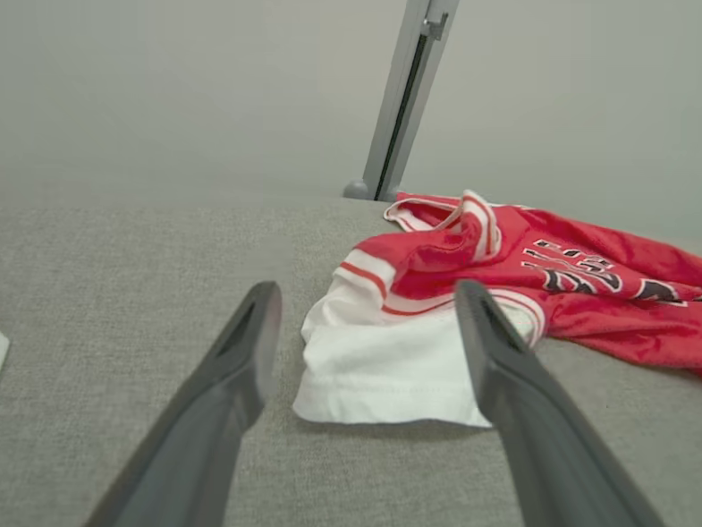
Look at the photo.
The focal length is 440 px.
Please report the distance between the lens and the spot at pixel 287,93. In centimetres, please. Its depth is about 60.3cm.
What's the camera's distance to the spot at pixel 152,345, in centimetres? Somewhere near 19.6cm.
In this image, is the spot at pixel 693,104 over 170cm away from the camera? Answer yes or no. No.
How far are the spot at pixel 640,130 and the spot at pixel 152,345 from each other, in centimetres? Around 83.1cm, point to point.
